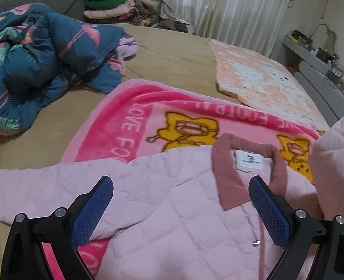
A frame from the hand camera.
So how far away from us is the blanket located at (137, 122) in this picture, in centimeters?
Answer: 46.6 cm.
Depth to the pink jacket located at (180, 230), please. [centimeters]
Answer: 26.8 cm.
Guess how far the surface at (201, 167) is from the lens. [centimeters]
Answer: 36.4 cm.
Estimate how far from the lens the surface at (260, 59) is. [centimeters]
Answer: 112.4 cm.
